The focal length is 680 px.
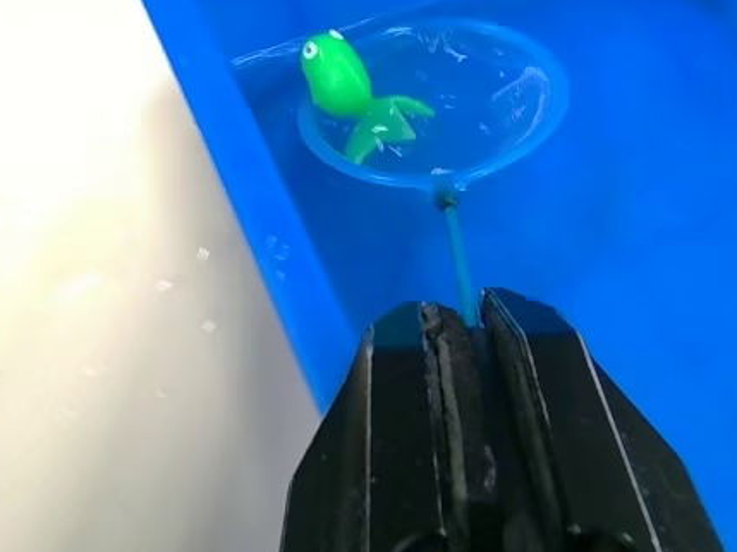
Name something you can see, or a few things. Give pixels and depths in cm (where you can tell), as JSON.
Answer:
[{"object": "green toy fish", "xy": [353, 83], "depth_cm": 18.0}, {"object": "small round net", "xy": [433, 100]}]

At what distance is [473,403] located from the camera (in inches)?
2.65

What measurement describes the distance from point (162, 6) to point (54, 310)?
111 millimetres

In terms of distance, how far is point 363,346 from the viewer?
2.94 inches

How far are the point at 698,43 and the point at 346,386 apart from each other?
22.0cm

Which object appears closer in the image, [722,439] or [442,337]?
[442,337]

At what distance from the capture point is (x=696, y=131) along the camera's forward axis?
0.214 m

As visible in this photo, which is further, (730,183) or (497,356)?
(730,183)

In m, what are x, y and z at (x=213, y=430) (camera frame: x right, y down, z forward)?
(-0.046, 0.046, 0.203)

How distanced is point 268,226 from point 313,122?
0.199 ft

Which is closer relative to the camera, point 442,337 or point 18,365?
point 442,337

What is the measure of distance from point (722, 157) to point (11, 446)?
238mm

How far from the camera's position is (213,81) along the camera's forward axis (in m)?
0.154

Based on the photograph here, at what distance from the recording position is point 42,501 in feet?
0.654

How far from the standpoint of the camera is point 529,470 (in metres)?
0.062

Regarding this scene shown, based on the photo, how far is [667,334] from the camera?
18.4cm

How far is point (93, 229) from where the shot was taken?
9.34 inches

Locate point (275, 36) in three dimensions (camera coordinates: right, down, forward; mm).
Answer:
(-30, -78, 220)
